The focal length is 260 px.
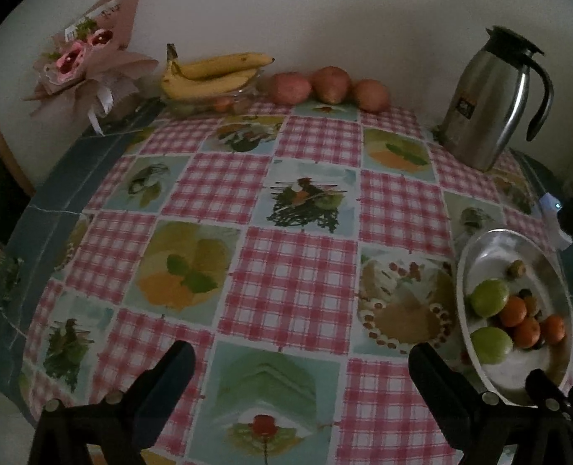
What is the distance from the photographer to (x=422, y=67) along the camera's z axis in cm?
39.1

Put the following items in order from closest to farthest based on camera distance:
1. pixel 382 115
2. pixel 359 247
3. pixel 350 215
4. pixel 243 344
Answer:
pixel 243 344 → pixel 359 247 → pixel 350 215 → pixel 382 115

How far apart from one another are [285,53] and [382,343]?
0.532 meters

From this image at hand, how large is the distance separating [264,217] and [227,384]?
0.183 metres

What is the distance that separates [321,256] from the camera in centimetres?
26.5

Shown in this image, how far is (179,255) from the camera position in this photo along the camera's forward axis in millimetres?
270

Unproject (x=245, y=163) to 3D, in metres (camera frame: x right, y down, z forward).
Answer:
(-0.058, -0.099, 0.353)

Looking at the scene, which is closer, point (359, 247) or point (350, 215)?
point (359, 247)

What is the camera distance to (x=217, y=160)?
36.0 cm

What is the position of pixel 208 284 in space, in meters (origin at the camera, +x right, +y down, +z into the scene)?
(-0.079, 0.052, 0.249)

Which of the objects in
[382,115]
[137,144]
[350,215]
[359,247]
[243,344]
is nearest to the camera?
[243,344]

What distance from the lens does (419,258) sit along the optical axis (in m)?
0.260

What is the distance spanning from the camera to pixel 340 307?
233 mm

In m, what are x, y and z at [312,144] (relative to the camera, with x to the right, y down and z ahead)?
(0.037, -0.135, 0.373)

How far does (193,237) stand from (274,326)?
13.9 cm

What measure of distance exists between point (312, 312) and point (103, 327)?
231 mm

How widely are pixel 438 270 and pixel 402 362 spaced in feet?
0.376

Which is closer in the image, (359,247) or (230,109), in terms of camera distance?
(359,247)

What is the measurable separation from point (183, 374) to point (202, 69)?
0.505m

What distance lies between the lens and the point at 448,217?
295mm

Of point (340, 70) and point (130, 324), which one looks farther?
point (340, 70)

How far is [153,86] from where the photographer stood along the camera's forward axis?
1.713 feet

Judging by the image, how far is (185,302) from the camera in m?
0.238
